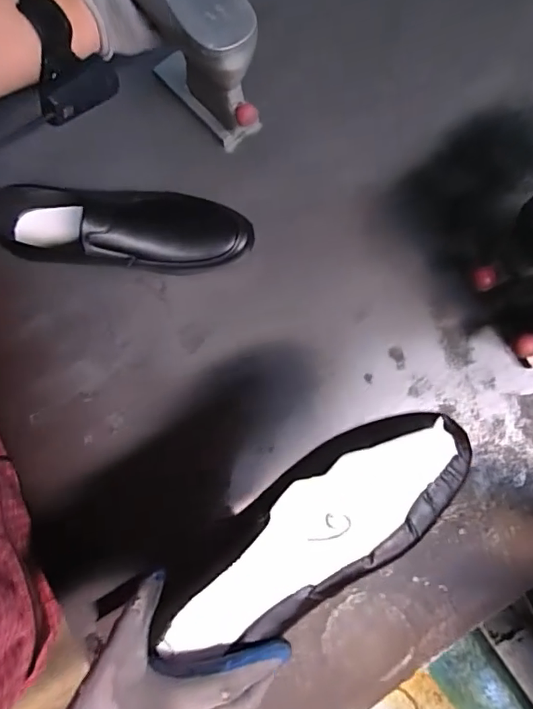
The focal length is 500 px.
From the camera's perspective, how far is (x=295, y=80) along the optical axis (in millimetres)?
672

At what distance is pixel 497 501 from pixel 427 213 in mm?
342

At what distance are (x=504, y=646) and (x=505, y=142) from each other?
1040mm

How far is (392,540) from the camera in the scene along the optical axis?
36.8 cm

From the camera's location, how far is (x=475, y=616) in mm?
541

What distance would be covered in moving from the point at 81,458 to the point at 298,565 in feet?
0.97

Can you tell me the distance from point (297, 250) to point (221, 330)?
138 mm

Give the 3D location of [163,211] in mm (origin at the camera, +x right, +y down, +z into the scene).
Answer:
(-113, -159, 540)

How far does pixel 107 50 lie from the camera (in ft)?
1.48

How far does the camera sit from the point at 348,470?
1.222ft

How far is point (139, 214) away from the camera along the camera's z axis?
53.4cm

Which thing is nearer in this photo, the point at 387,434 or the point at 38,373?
the point at 387,434

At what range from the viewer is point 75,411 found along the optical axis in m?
0.56

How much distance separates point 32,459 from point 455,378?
484mm

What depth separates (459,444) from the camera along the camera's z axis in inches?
15.39

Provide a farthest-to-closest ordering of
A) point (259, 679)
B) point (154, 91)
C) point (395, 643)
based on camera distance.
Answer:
point (154, 91) > point (395, 643) > point (259, 679)

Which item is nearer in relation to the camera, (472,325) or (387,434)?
(387,434)

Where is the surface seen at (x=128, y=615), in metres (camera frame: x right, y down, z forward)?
(-0.100, 0.189, 0.371)

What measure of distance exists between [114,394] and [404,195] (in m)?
0.42

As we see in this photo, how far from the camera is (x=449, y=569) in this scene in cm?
54.5

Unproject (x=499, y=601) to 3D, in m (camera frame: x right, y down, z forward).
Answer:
(0.249, 0.263, 0.543)

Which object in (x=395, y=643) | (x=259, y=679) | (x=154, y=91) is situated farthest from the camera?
(x=154, y=91)

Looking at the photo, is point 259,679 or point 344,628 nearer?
point 259,679
